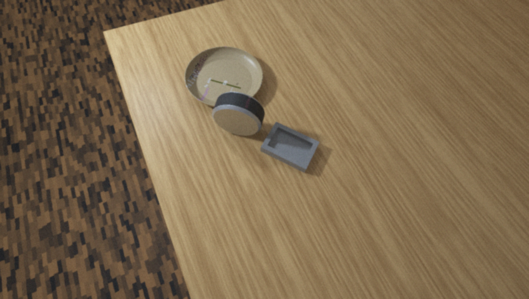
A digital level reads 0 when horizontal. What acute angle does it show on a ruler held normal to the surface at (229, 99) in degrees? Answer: 72°
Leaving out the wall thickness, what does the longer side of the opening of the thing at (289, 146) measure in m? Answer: 0.07 metres
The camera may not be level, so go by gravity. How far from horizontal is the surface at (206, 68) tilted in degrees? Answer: 1°
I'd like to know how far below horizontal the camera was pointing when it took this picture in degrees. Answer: 63°
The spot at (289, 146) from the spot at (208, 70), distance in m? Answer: 0.23 metres
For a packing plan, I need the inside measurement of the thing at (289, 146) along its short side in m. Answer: 0.04 metres
